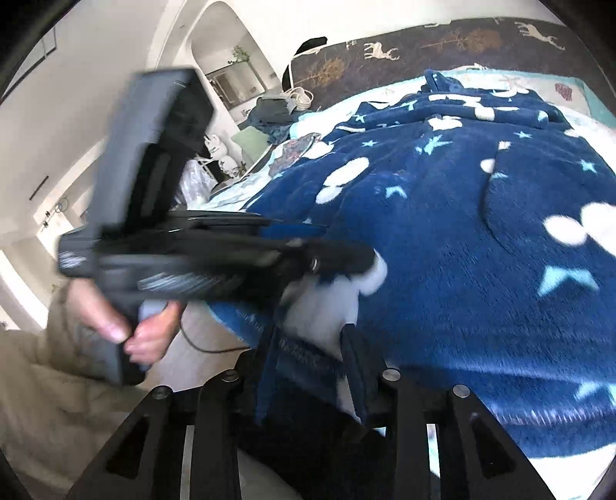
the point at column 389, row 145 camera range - 23.5 cm.
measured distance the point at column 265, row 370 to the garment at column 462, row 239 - 11.9 cm.
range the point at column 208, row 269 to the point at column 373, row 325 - 8.7 cm.
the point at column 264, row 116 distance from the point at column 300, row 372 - 142.1 cm.
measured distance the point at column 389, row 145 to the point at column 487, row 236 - 18.0 cm.
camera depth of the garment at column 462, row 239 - 11.2 cm.
